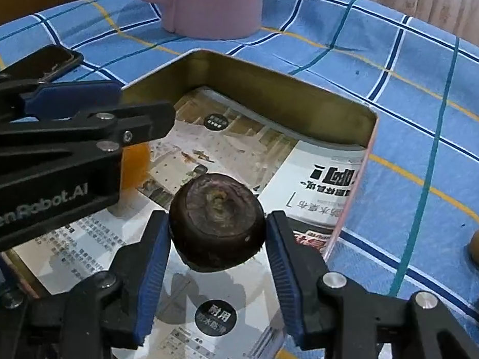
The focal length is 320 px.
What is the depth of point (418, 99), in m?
0.290
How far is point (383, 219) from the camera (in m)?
0.175
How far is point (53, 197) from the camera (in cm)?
7.0
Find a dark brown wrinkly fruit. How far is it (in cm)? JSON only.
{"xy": [218, 229], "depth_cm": 11.1}
